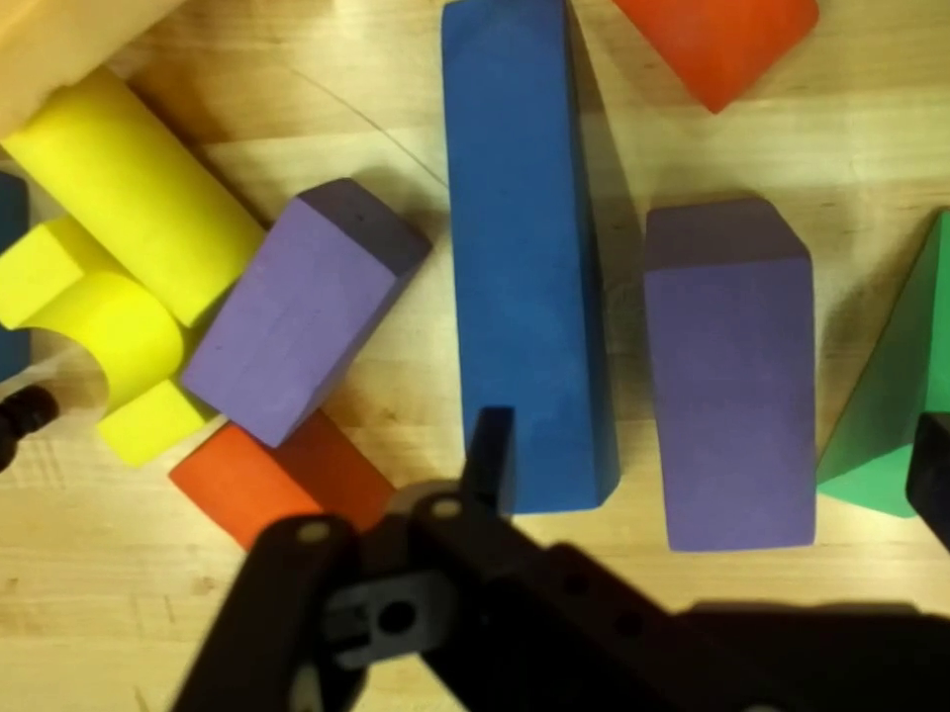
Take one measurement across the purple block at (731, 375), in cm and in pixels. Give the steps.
Physical span ~ 3.6 cm
Endpoints: (653, 381), (814, 369)
Span in the image = sqrt((814 - 653)**2 + (381 - 369)**2) = 161 px
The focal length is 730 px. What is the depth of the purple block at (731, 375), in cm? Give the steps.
Depth = focal length * physical span / span in the image = 730 * 3.6 / 161 = 16.3 cm
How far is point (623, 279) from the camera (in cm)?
23.9
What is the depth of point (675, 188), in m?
0.227
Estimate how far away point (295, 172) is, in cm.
23.8
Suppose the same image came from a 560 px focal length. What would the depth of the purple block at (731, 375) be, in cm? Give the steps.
Depth = focal length * physical span / span in the image = 560 * 3.6 / 161 = 12.5 cm
